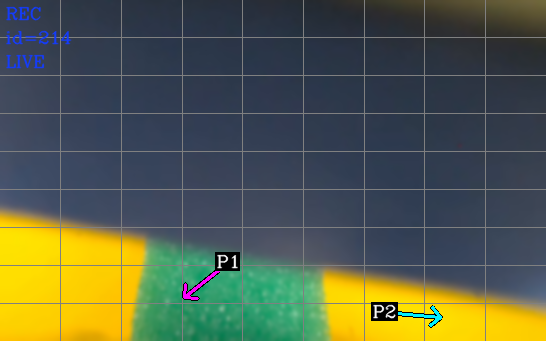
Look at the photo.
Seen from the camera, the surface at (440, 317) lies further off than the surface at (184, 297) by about 5 centimeters.
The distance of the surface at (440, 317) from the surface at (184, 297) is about 11 centimeters.
